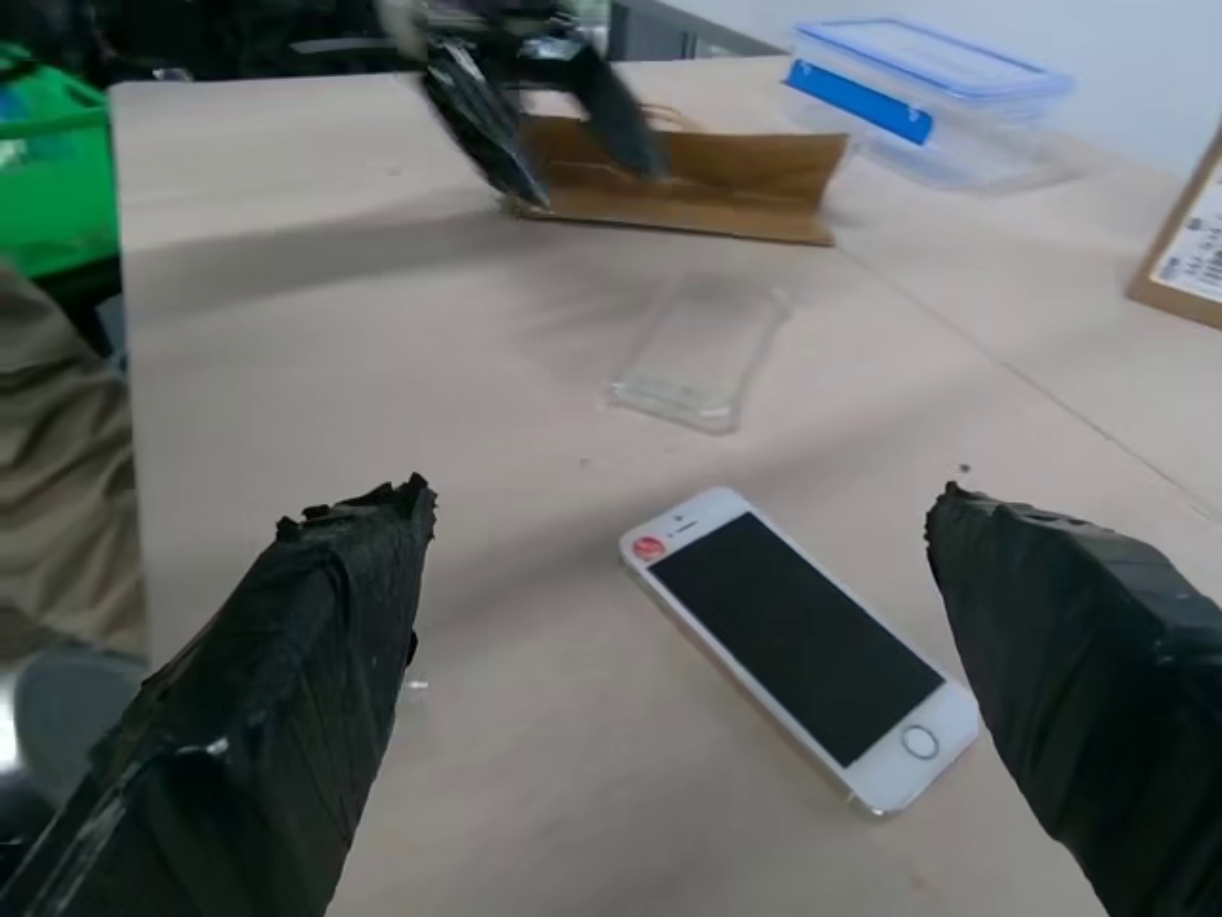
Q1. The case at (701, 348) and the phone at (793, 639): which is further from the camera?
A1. case

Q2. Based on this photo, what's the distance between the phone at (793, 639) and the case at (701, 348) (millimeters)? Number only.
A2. 156

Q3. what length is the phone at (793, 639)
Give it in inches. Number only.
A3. 4.6

